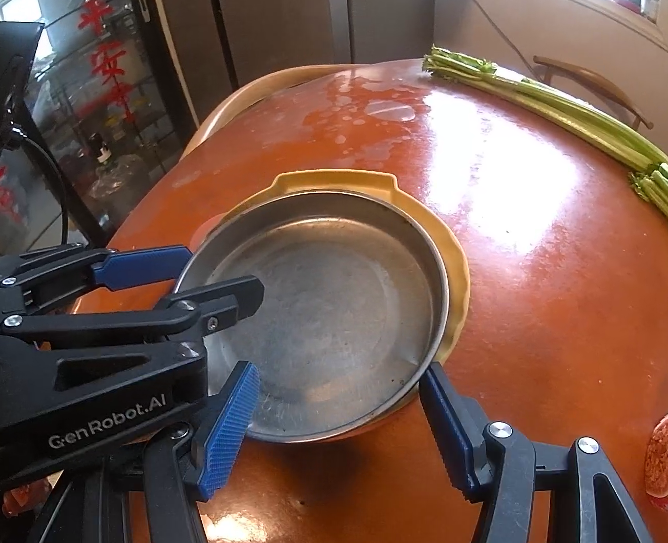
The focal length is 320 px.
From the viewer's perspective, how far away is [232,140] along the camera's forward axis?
0.322 m

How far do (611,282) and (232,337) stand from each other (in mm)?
276

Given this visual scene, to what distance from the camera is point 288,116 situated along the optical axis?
343 mm

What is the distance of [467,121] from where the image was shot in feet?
1.050

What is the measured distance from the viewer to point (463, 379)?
0.155m

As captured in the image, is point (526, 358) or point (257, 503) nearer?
point (257, 503)

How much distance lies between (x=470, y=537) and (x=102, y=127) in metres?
1.742

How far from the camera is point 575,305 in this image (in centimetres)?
17.3

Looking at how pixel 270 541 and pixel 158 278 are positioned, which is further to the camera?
pixel 158 278

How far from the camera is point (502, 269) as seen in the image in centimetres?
19.6

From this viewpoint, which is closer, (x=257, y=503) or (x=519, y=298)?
(x=257, y=503)

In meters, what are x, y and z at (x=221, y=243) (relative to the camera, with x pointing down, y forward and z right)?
(-0.016, 0.169, -0.063)

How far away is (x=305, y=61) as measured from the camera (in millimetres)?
746

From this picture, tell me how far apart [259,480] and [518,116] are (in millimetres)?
468

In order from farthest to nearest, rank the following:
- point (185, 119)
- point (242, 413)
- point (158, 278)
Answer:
point (185, 119) > point (158, 278) > point (242, 413)

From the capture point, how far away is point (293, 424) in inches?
4.56

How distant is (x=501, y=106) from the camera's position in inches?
13.70

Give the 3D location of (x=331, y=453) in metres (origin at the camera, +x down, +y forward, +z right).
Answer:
(0.091, 0.140, -0.002)

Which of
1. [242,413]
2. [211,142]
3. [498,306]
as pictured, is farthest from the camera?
[211,142]

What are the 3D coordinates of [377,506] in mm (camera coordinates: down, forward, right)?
(113, 121, 21)

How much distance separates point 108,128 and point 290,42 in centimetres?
105.1

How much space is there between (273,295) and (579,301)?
0.206 m

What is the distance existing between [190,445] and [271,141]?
0.996 feet
